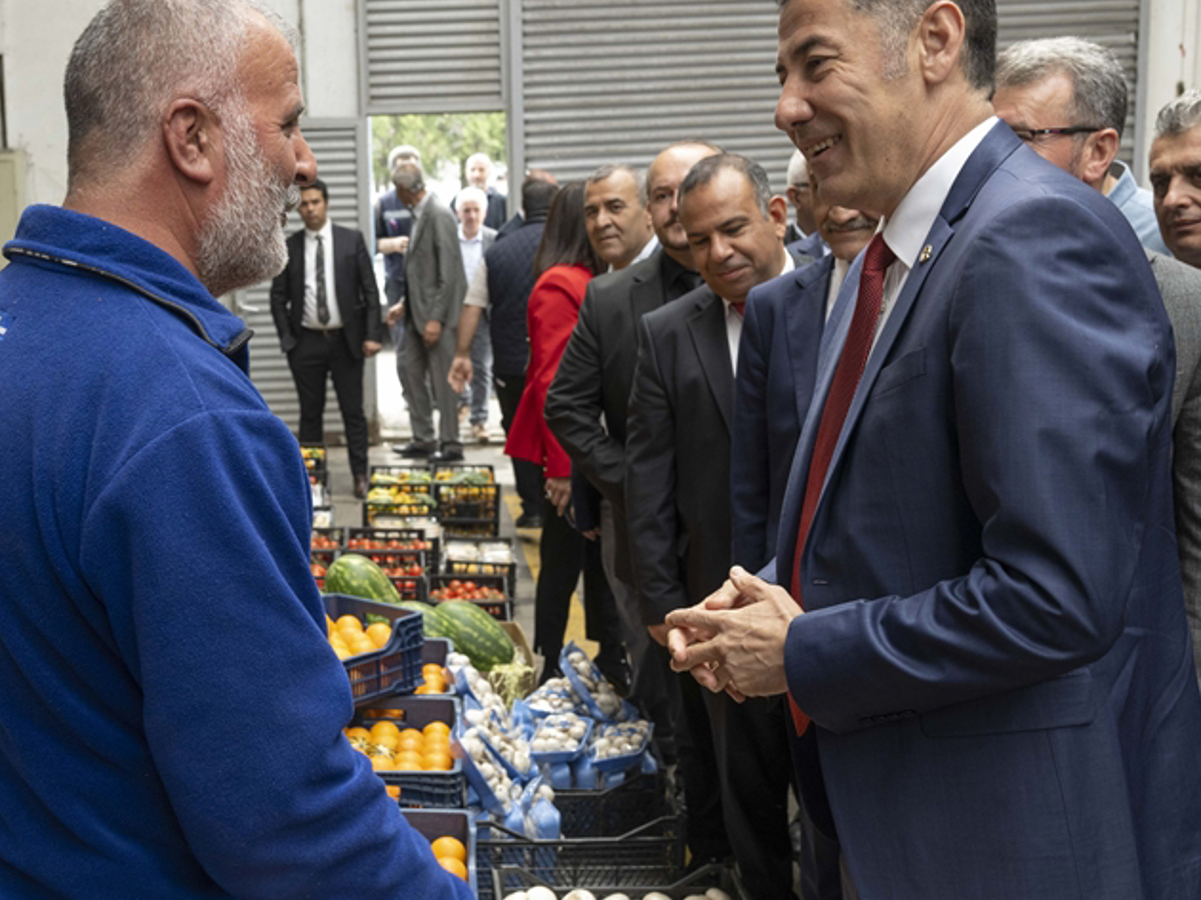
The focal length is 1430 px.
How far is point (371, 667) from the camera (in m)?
3.836
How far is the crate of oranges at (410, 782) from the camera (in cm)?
360.2
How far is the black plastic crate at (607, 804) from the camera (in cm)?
424.6
